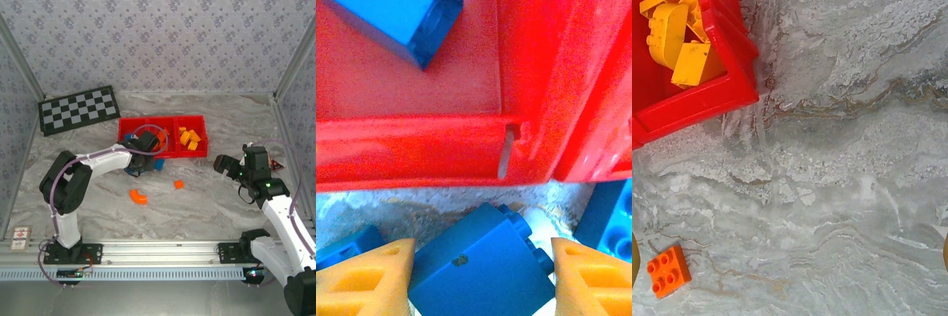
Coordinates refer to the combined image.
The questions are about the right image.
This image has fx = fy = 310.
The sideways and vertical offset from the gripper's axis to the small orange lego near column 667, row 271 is 10.2 cm to the left and 15.0 cm down.
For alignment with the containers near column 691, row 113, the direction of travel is left.
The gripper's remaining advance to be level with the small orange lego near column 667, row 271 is 11.4 cm.
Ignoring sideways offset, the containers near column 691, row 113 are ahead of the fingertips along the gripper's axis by 16.7 cm.
